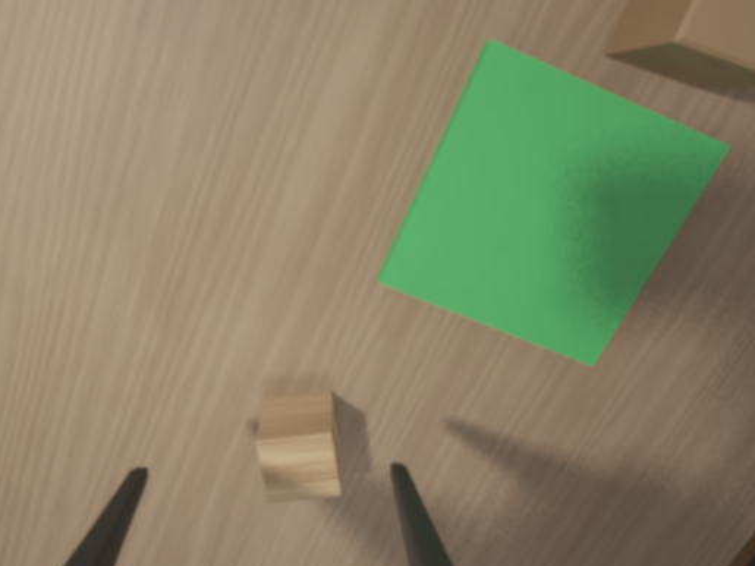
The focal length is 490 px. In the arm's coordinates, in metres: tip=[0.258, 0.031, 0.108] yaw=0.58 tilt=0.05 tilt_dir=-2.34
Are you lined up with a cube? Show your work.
Cube: pixel (299, 447)
Spot straight below the gripper: (285, 378)
Error right in the image ≈ 0.007 m
Error up in the image ≈ -0.011 m
Image right, in the arm's axes = (cos(yaw), sin(yaw)) = (cos(0.58), sin(0.58)) = (0.836, 0.548)
Image up, in the arm's axes = (-sin(yaw), cos(yaw)) = (-0.548, 0.836)
Move = error right · image right + error up · image up = 0.007 · (0.836, 0.548) + (-0.011) · (-0.548, 0.836) = (0.012, -0.005) m
Target = tip + move = (0.258, 0.031) + (0.012, -0.005) = (0.270, 0.026) m
Length of the move = √(0.012² + (-0.005)²) = 0.013 m
Lined up (within 0.02 m)? 0.013 < 0.02, so yes
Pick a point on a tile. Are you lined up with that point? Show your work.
Tile: pixel (546, 204)
Spot straight below the gripper: (285, 378)
Error right in the image ≈ 0.085 m
Error up in the image ≈ 0.068 m
Image right, in the arm's axes = (cos(yaw), sin(yaw)) = (cos(0.58), sin(0.58)) = (0.836, 0.548)
Image up, in the arm's axes = (-sin(yaw), cos(yaw)) = (-0.548, 0.836)
Move = error right · image right + error up · image up = 0.085 · (0.836, 0.548) + 0.068 · (-0.548, 0.836) = (0.034, 0.103) m
Target = tip + move = (0.258, 0.031) + (0.034, 0.103) = (0.292, 0.134) m
Length of the move = √(0.034² + 0.103²) = 0.108 m
Lined up (within 0.02 m)? 0.108 ≥ 0.02, so no
